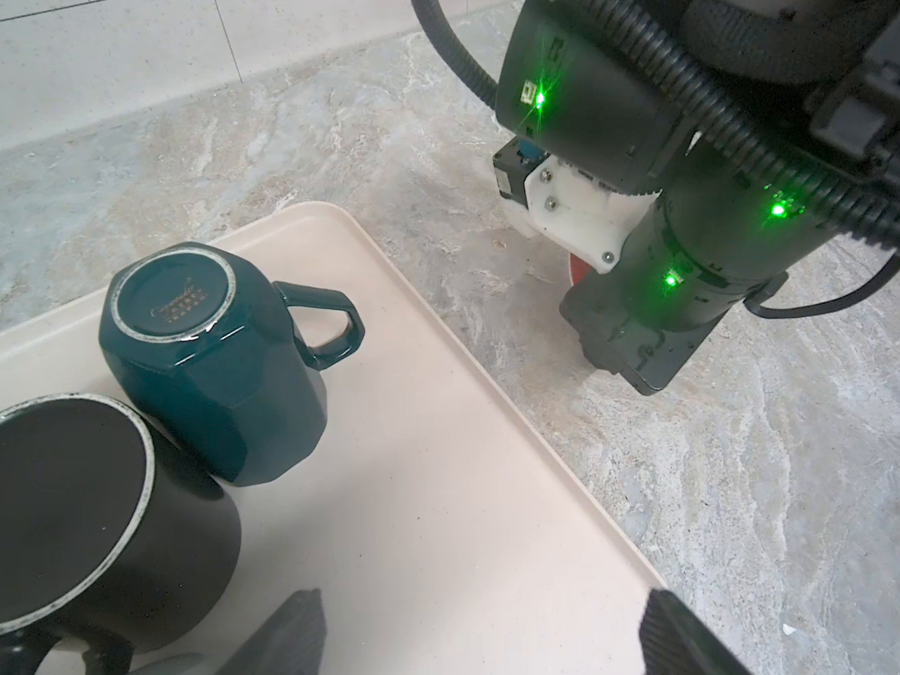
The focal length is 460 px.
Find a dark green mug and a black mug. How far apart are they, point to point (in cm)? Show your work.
Dark green mug: pixel (213, 363), depth ~ 18.2 cm
Black mug: pixel (67, 529), depth ~ 15.6 cm
Offset across the image ~ 6.2 cm
Depth offset = 18.2 - 15.6 = 2.6 cm
Straight-line distance = sqrt(offset across the image**2 + depth offset**2) = sqrt(6.2**2 + 2.6**2) = 6.7 cm
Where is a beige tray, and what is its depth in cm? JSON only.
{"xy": [483, 583], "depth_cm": 24.5}
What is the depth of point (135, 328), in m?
0.18
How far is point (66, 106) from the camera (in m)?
0.41
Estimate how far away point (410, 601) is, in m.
0.24
